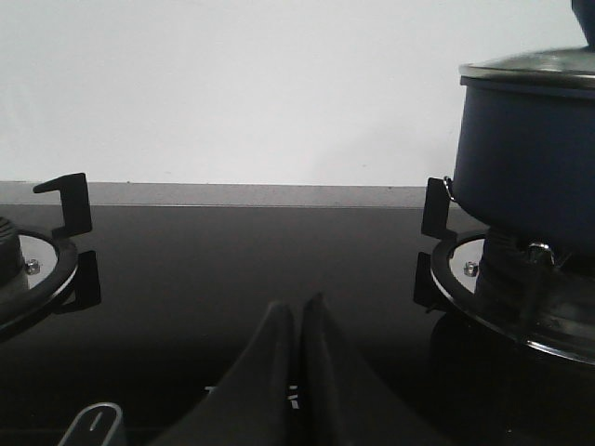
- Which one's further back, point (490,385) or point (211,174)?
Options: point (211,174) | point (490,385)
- point (211,174)
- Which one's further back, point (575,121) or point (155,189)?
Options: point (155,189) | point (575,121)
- point (155,189)
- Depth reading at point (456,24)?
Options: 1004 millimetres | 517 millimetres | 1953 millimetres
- 517 millimetres
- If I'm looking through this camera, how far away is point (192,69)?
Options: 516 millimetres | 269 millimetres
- 516 millimetres
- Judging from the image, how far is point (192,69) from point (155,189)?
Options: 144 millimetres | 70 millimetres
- 144 millimetres
